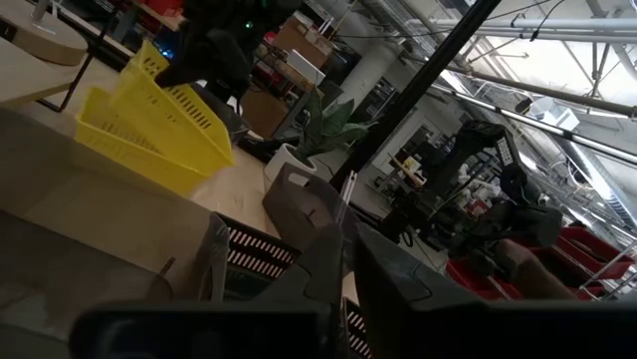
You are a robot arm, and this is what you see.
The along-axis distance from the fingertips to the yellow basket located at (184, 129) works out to 297 millimetres.
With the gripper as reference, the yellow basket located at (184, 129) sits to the left.
